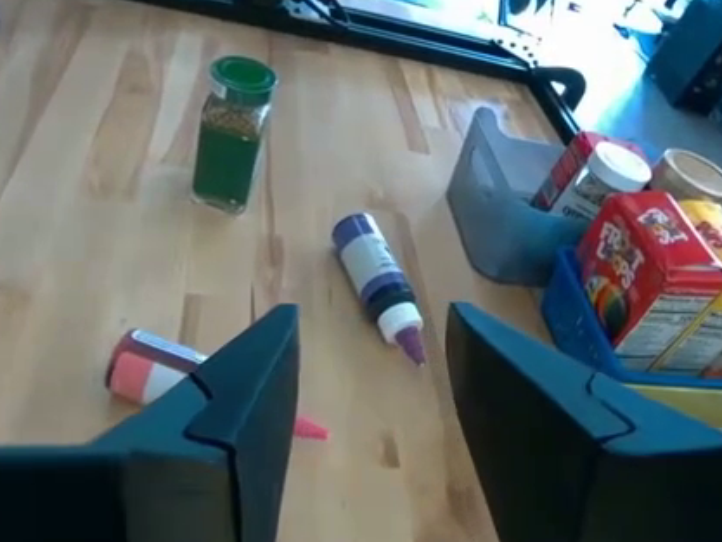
From the viewpoint of this photo, the green-capped spice jar at column 243, row 78 is 369 mm away.
The off-center distance of the green-capped spice jar at column 243, row 78 from the gripper centerline is 68 mm to the left.
For alignment with the lid at column 620, row 168, the direction of travel is right.
Along the camera's viewing axis, the lid at column 620, row 168 is 402 mm out.
Measured in the wrist cam image, the green-capped spice jar at column 243, row 78's vertical distance from the end effector's aim line is 25 mm up.
